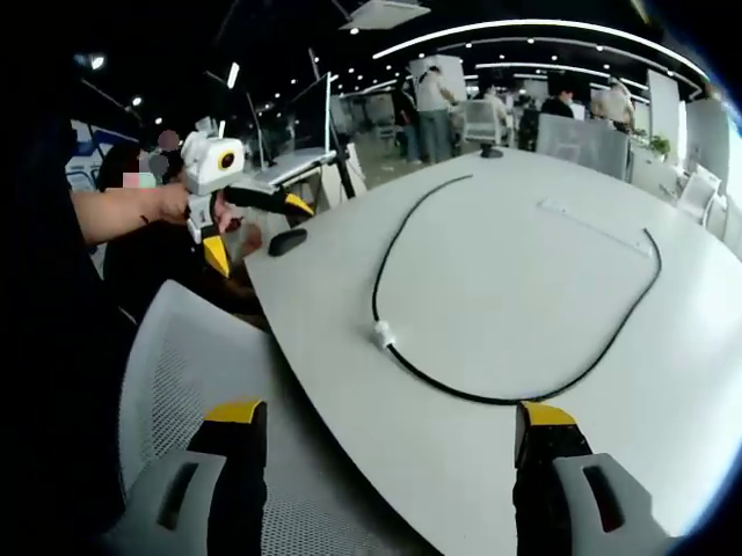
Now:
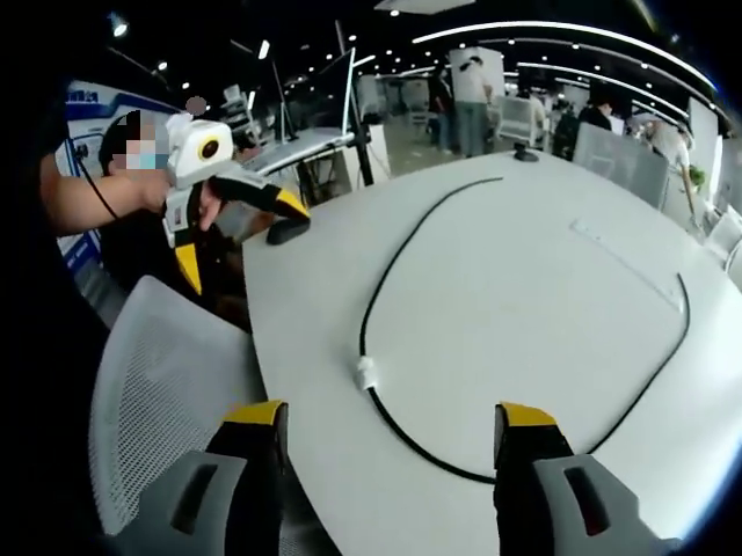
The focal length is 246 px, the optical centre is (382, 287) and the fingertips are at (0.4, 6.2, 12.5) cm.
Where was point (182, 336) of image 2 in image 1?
[207, 334]
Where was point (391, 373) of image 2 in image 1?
[406, 338]
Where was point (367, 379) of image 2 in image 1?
[386, 338]
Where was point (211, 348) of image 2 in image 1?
[234, 344]
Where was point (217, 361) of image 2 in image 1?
[242, 355]
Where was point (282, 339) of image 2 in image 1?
[301, 327]
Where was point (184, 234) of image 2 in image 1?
[210, 229]
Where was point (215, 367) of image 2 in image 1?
[240, 360]
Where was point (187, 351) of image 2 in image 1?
[213, 346]
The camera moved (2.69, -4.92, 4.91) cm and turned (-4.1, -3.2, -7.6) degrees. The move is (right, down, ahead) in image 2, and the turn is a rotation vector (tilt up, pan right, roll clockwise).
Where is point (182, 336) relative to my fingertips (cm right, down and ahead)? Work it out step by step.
In image 1: (207, 334)
Lens distortion: too large to triangulate
Depth ~ 22.3 cm
Right of the camera ~ -24.6 cm
Down from the camera ~ 6.0 cm
Offset = (right, down, depth) - fingertips = (-24.6, 6.0, 22.3) - (0.4, 6.2, 12.5) = (-25.0, -0.2, 9.8) cm
Would the fingertips close on that exact spot? no
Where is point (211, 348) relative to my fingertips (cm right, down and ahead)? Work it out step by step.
In image 1: (234, 344)
Lens distortion: too large to triangulate
Depth ~ 25.7 cm
Right of the camera ~ -22.3 cm
Down from the camera ~ 7.9 cm
Offset = (right, down, depth) - fingertips = (-22.3, 7.9, 25.7) - (0.4, 6.2, 12.5) = (-22.7, 1.7, 13.2) cm
Would the fingertips close on that exact spot? no
